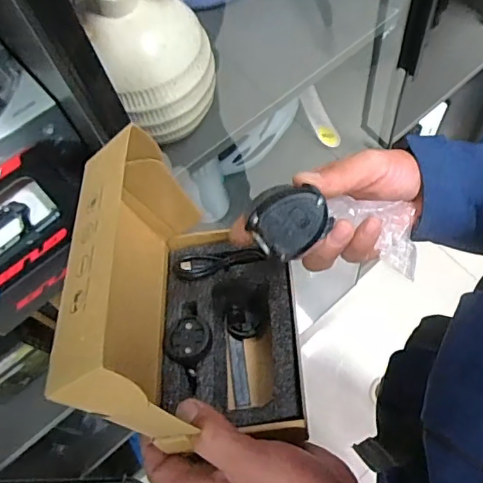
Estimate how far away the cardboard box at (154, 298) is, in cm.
34.4
